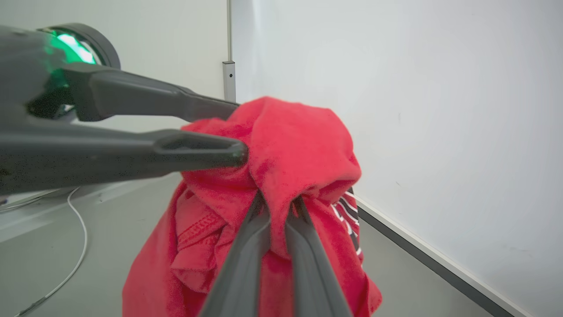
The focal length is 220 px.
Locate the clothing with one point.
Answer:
(304, 145)

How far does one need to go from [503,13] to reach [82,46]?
491 mm

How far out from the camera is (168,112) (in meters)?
0.10

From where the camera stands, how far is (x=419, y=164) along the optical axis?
1.440 ft

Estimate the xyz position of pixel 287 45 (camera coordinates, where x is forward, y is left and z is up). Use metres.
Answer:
(0.584, -0.022, 0.361)

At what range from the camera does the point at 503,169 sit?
0.34 m

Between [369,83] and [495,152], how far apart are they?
0.854ft

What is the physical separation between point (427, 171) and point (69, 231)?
78.2cm

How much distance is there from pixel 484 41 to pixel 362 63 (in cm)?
20.7

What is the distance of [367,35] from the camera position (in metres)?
0.43

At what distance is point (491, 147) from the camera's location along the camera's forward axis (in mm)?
341

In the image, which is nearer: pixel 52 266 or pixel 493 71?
pixel 493 71

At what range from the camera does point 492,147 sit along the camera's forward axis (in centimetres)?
34.0

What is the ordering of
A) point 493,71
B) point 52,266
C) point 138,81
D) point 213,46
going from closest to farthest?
point 138,81 < point 493,71 < point 52,266 < point 213,46

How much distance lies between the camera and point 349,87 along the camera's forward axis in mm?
496

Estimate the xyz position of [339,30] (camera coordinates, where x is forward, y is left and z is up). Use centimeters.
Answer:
(46.9, -13.4, 32.5)

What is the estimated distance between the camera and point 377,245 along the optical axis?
0.53 m

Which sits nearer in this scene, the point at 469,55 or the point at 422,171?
the point at 469,55
